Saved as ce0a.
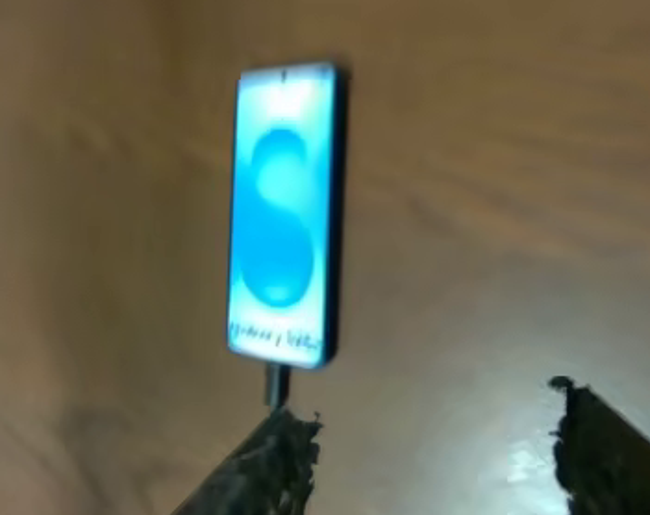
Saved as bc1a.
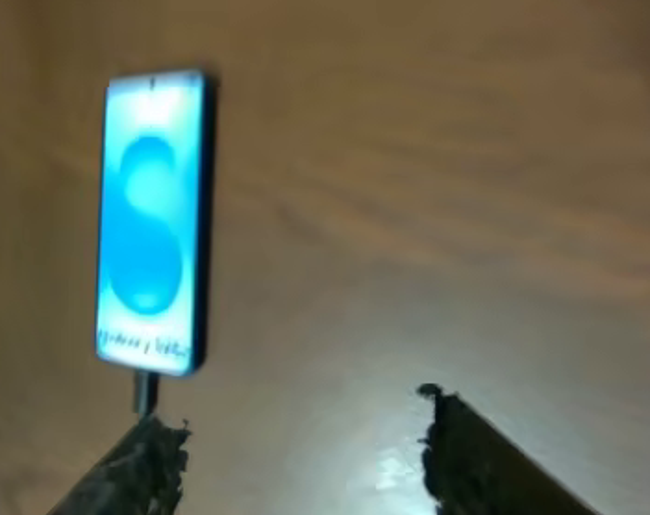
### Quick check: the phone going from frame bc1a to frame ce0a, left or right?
right

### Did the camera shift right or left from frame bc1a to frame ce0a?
left

